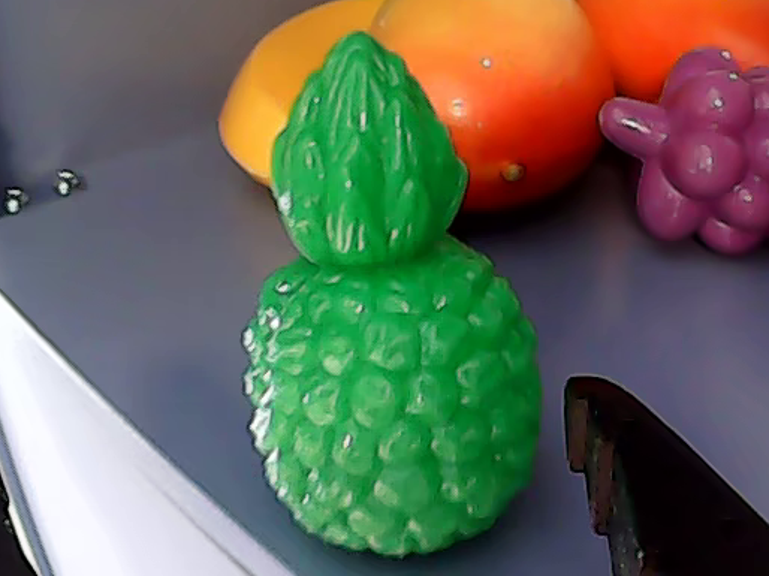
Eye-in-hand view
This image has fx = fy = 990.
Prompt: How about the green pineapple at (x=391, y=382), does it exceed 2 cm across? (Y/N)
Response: Y

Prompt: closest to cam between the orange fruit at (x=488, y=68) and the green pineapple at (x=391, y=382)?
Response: the green pineapple

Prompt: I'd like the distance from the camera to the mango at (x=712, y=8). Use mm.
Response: 262 mm

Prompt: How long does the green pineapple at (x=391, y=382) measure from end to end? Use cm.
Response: 6.3 cm

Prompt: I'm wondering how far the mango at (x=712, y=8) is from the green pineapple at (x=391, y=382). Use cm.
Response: 17.5 cm

